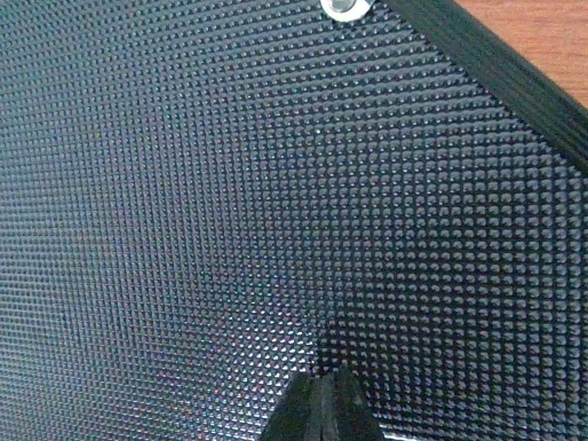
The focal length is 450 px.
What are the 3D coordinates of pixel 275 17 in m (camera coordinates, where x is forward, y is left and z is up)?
(0.092, 0.004, 0.041)

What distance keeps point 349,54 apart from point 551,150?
4.1 centimetres

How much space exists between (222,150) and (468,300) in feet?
0.196

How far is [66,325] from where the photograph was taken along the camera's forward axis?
0.126m

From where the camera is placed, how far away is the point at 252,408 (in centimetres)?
10.2

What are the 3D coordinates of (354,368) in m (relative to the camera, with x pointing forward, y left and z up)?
(0.092, -0.012, -0.031)

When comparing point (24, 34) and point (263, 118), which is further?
point (24, 34)

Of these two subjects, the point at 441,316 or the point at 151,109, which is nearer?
the point at 441,316

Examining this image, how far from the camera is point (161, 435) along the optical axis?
116 mm

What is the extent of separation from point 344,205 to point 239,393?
0.165 ft

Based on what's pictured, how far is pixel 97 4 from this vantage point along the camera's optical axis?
0.107 metres

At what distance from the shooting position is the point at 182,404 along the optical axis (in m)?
0.111

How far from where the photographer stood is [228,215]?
101mm

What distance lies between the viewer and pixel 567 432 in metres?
0.080

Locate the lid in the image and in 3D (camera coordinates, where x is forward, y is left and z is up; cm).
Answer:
[236, 189], at (9.9, 1.2, 0.7)

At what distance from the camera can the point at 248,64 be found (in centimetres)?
9.5

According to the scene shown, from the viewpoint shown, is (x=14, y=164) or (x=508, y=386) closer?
(x=508, y=386)

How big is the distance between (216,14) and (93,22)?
33 millimetres
